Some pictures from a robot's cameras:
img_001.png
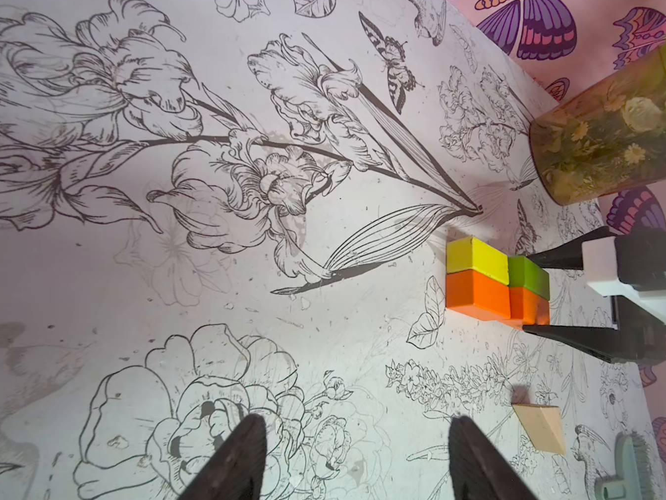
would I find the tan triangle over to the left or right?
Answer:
right
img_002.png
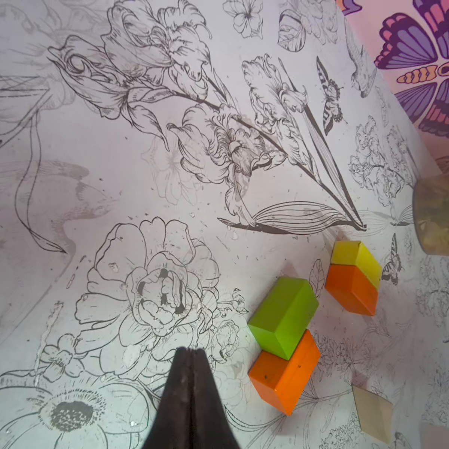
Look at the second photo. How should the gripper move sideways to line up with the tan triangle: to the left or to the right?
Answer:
right
